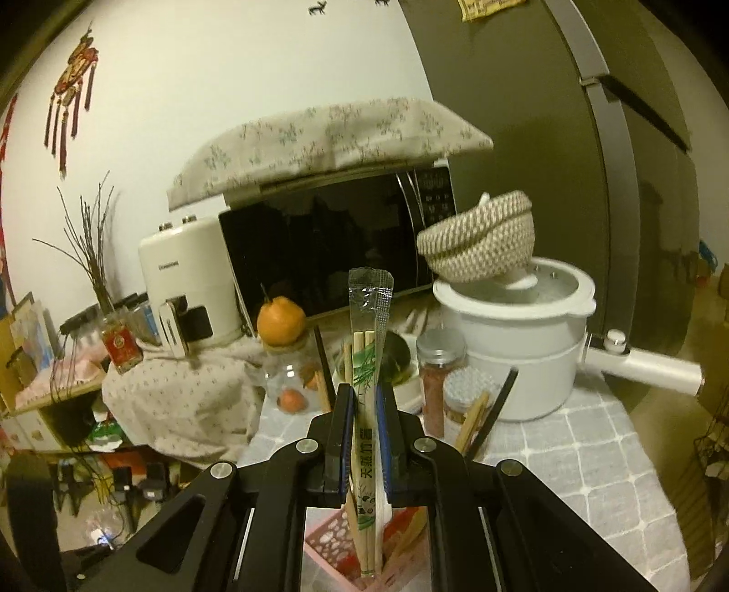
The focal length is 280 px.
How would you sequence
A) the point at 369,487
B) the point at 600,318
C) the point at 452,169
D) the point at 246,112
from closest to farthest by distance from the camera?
the point at 369,487
the point at 600,318
the point at 246,112
the point at 452,169

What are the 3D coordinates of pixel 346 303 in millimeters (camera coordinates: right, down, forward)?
(-36, -31, 525)

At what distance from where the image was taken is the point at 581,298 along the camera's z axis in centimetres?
25.4

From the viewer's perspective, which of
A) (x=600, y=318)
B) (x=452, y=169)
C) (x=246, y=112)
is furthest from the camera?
(x=452, y=169)

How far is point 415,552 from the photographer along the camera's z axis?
0.146 metres

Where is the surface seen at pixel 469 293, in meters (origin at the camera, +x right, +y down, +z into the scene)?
(0.130, -0.034, 0.338)

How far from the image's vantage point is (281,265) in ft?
1.546

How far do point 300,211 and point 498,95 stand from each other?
1.733 feet

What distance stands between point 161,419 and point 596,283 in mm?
970

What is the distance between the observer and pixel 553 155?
38.2 cm

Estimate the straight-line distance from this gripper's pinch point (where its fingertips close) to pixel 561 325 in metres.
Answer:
0.248

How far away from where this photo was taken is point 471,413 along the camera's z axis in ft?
0.368

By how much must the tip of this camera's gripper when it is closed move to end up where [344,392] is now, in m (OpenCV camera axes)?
(-0.010, -0.007, -0.018)

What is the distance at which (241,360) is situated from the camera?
53.4cm

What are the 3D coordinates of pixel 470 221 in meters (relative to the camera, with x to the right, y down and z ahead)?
(0.118, -0.112, 0.287)

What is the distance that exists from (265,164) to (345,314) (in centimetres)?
32.0

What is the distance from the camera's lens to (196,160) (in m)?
0.343

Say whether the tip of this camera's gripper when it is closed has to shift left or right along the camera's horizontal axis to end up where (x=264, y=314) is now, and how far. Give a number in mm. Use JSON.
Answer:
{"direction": "left", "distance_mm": 156}

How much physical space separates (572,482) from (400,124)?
59.8 cm

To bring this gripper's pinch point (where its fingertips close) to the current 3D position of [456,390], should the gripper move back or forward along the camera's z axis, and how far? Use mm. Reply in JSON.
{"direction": "forward", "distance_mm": 141}

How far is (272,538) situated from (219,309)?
0.585 m

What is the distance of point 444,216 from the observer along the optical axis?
0.505m

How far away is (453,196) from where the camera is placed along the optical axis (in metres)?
0.494

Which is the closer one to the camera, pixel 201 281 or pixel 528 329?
pixel 528 329

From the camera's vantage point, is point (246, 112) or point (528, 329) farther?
point (246, 112)

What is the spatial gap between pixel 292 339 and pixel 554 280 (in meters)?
0.389

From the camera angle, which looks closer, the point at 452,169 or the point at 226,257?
the point at 226,257
